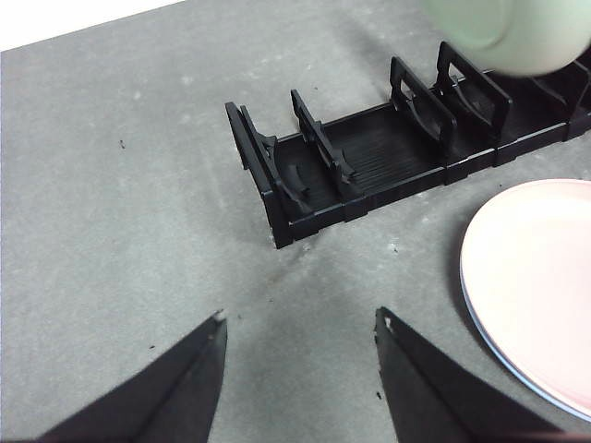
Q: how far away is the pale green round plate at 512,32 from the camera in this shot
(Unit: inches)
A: Close to 9 inches.
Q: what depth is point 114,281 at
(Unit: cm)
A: Depth: 37 centimetres.
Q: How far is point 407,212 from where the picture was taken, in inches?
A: 15 inches.
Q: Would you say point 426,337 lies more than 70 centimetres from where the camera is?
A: no
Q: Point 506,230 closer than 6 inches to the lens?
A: no
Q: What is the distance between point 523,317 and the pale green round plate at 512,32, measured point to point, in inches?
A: 8 inches
